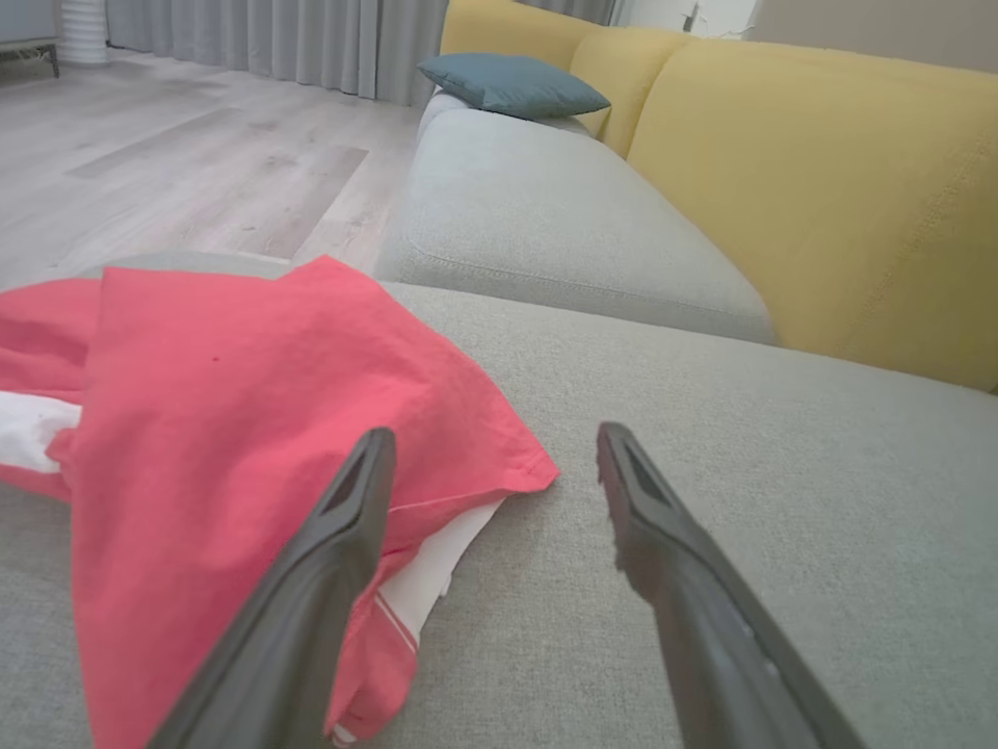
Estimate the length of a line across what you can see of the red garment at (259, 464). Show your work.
Real size: about 17.4 cm
Edges: (73, 584), (449, 342)
Size in pixels = sqrt((449 - 73)^2 + (584 - 342)^2) = 447 px
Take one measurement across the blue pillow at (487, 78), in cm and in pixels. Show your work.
Real size: about 63.4 cm
Edges: (421, 64), (607, 105)
Size in pixels = sqrt((607 - 421)^2 + (105 - 64)^2) = 190 px
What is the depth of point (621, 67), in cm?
167.5
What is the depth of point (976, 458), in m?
0.402
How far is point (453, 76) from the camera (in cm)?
156.6
